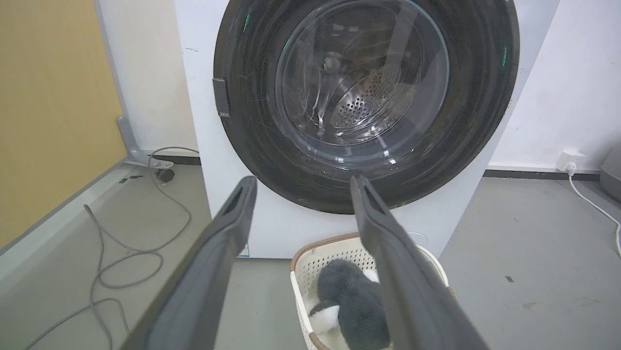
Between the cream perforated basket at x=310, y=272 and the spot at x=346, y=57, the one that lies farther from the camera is the cream perforated basket at x=310, y=272.
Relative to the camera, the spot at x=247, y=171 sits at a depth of 500 mm.
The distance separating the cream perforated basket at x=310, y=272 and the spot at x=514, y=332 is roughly 509 mm.
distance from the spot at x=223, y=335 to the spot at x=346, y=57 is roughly 625 mm
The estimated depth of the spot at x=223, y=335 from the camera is 503 mm.
